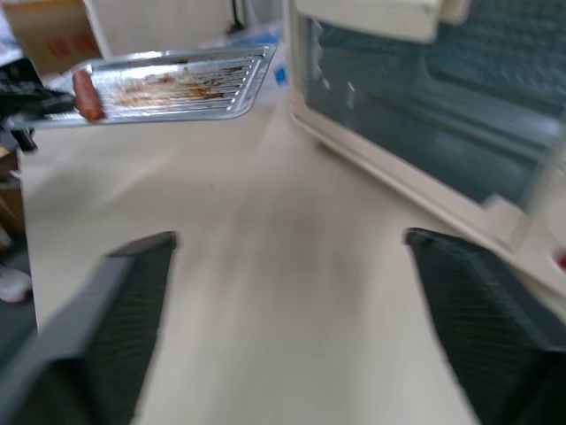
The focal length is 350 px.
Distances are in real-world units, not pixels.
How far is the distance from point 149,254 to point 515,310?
0.248ft

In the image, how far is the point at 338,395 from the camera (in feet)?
0.646

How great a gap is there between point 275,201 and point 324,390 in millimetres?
188

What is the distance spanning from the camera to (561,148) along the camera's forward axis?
7.56 inches

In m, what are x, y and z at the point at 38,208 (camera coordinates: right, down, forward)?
(-0.259, -0.003, 0.373)

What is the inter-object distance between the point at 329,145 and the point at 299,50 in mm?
101

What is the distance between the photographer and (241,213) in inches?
13.29

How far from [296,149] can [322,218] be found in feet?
0.418

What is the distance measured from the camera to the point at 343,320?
9.27 inches

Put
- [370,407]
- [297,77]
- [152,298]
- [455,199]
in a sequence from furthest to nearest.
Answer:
[297,77] > [455,199] > [370,407] > [152,298]

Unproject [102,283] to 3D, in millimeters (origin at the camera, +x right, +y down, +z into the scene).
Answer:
(-34, 14, 67)

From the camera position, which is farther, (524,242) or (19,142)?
(19,142)

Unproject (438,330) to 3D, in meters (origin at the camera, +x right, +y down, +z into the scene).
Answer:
(0.039, 0.029, 0.085)

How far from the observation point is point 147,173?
40.2 cm

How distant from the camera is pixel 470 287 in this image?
2.77 inches

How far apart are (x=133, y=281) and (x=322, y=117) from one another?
32.8 centimetres

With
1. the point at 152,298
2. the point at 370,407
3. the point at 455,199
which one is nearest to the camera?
the point at 152,298

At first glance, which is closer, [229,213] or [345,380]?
[345,380]

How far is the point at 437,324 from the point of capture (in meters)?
0.086

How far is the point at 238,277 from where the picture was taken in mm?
276

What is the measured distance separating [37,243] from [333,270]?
278 millimetres

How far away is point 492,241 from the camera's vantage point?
0.831 ft

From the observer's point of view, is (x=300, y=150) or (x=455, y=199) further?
(x=300, y=150)
